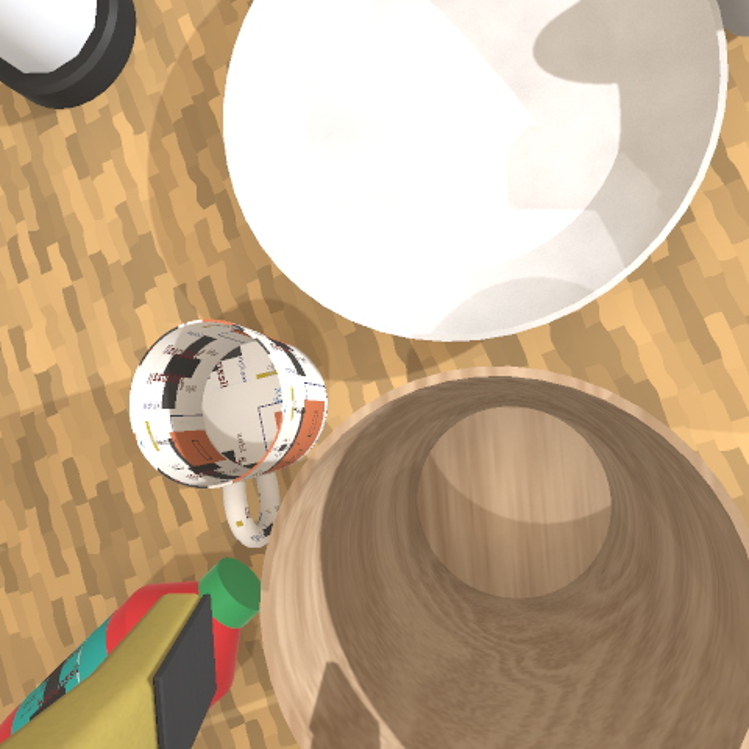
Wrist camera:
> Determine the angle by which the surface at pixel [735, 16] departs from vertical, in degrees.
0
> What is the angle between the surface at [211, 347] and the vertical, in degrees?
2
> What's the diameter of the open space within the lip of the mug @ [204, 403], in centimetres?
7.1
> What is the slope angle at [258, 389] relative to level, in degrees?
0
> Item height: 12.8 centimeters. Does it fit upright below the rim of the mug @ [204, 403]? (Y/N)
N
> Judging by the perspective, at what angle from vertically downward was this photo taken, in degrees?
14
